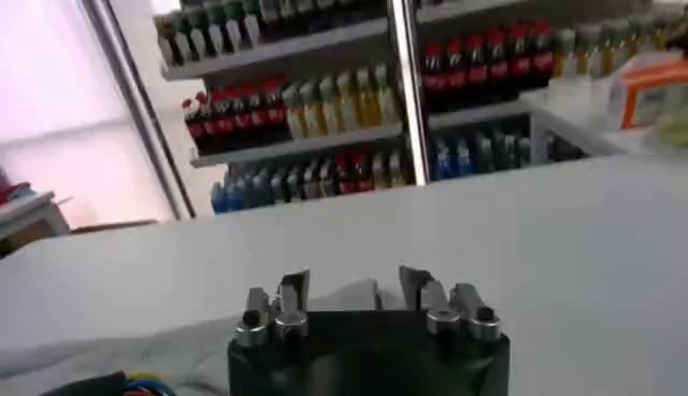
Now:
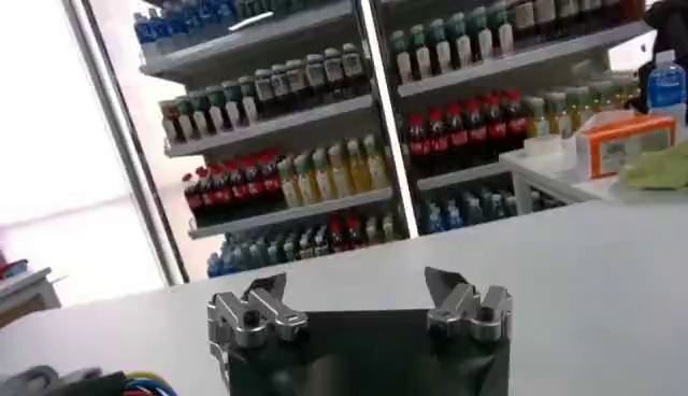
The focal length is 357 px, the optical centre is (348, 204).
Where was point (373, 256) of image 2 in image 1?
[383, 201]
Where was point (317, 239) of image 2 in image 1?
[322, 174]
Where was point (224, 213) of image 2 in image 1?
[226, 143]
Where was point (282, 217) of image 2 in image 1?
[286, 150]
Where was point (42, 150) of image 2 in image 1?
[30, 65]
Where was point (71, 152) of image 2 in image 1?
[62, 69]
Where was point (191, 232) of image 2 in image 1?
[193, 162]
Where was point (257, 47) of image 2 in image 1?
out of view
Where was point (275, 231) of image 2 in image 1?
[279, 163]
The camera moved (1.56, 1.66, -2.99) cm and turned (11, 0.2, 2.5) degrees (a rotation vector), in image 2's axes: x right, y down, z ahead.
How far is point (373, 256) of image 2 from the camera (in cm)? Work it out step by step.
In image 1: (383, 201)
Lens distortion: small
With the camera's turn undone = (383, 201) rotated by (-11, -0.2, -2.5) degrees = (384, 269)
Parallax in y = 269 - 256 = 13 px
Pixels from centre = 269 - 204 = 65 px
Depth = (focal length × move down - pixels from centre × move ahead) / parallax = (357 × 1.66 - 65 × (-2.99)) / 13 = (592.62 - (-194.35)) / 13 = 786.97 / 13 = 60.5 cm
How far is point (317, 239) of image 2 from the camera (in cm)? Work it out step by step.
In image 1: (322, 174)
Lens distortion: small
With the camera's turn undone = (322, 174) rotated by (-11, -0.2, -2.5) degrees = (321, 244)
Parallax in y = 244 - 239 = 5 px, too small to triangulate
Depth ≈ 147.4 cm
